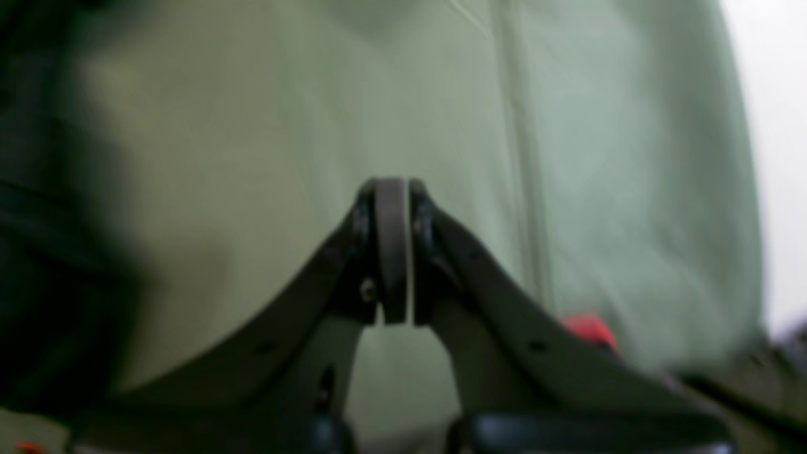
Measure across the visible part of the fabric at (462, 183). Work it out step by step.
Actual size ~ 45.2 cm
Opposite edges: (98, 195), (753, 174)
Size in pixels = sqrt((753 - 98)**2 + (195 - 174)**2) = 655 px
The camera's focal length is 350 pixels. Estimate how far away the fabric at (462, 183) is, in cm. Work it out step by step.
Depth = focal length * actual size / size in pixels = 350 * 45.2 / 655 = 24.2 cm
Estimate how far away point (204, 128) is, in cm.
21.2
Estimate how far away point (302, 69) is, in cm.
22.0
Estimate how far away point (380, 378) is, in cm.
22.8
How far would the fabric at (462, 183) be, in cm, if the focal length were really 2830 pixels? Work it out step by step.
Depth = focal length * actual size / size in pixels = 2830 * 45.2 / 655 = 195.3 cm
